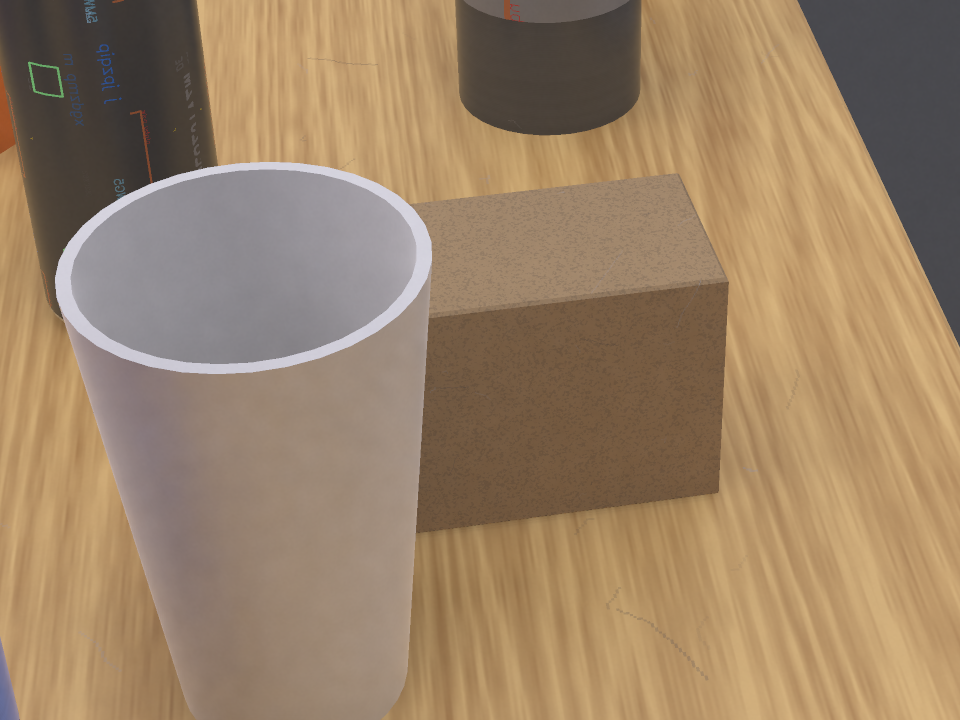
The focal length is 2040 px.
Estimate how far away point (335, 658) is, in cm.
42.7
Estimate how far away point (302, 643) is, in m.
0.420
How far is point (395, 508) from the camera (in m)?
0.413
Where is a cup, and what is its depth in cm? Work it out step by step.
Position in the image: (266, 448)
Edges: (102, 441), (420, 441)
Apparent span = 420 - 102 = 318 px
Actual span ≈ 6.3 cm
Distance from the camera = focal length · actual span / apparent span = 2040 · 6.3 / 318 = 40.4 cm
